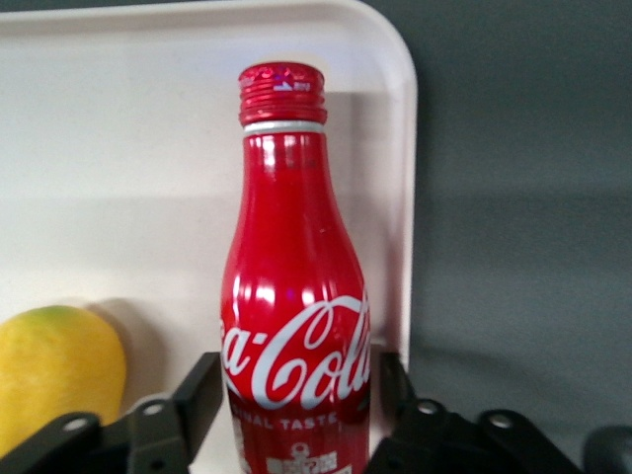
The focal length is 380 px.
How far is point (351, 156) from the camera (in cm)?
15.4
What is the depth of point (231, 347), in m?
0.119
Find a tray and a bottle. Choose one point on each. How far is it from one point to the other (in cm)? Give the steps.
Tray: at (121, 130), depth ≈ 16.3 cm
Bottle: at (294, 305), depth ≈ 11.1 cm
Gap across the image ≈ 10.2 cm
Depth gap = 16.3 - 11.1 = 5.2 cm
Straight-line distance = √(gap across the image² + depth gap²) = √(10.2² + 5.2²) = 11.4 cm
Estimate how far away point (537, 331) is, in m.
0.157
